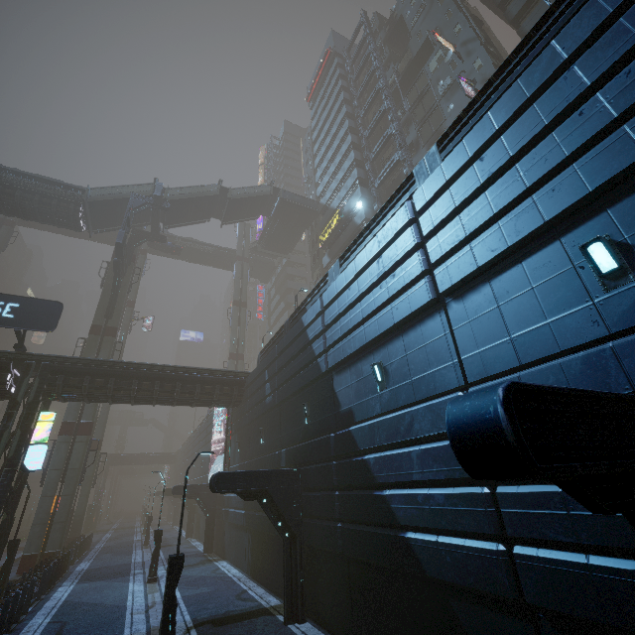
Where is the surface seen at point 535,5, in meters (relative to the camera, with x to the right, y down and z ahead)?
(16.14, -23.13, 23.53)

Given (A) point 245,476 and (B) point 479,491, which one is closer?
(B) point 479,491

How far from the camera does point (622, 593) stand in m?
4.25

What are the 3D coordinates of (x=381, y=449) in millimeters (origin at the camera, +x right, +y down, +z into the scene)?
(1891, 3914, 9383)

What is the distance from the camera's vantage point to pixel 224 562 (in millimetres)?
21703

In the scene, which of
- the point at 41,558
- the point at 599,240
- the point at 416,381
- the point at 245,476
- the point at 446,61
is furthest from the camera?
the point at 446,61

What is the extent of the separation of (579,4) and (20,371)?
1205 inches

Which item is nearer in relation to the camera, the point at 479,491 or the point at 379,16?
the point at 479,491

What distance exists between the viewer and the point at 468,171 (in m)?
7.79

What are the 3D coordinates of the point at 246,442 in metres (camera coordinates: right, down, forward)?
(-5.00, 8.77, 22.36)

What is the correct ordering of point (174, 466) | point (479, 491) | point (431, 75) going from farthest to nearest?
point (174, 466) > point (431, 75) > point (479, 491)

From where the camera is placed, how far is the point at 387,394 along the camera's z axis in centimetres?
954

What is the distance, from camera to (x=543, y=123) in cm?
627

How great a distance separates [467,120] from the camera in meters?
8.77

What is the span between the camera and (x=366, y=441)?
9.75 meters

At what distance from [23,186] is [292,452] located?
3353 centimetres

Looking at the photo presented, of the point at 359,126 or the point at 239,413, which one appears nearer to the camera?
the point at 239,413

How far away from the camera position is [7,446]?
18391mm

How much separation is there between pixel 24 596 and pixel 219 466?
16108 mm

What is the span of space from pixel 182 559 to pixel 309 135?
61836mm

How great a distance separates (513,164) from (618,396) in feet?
18.3

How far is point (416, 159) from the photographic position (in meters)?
30.2

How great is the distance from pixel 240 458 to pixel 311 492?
40.3ft
